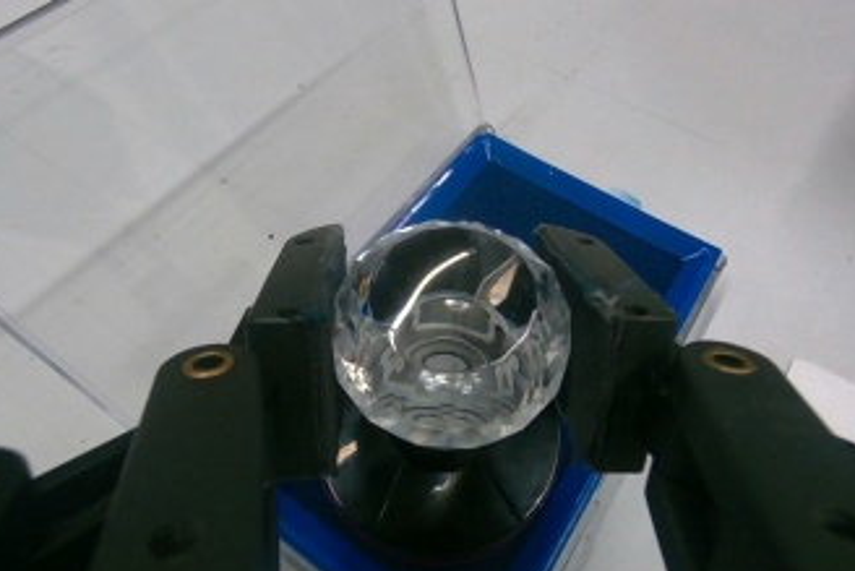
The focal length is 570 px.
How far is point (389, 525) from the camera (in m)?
0.121
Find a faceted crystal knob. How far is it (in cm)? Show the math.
Location: (452, 311)
Edge pixels: (452, 222), (452, 447)
Span in pixels = 447 − 222 = 225 px
Physical span ≈ 3.8 cm
Depth = focal length × physical span ÷ span in pixels = 570 × 3.8 ÷ 225 = 9.6 cm
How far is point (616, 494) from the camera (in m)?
0.143
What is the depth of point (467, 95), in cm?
21.7
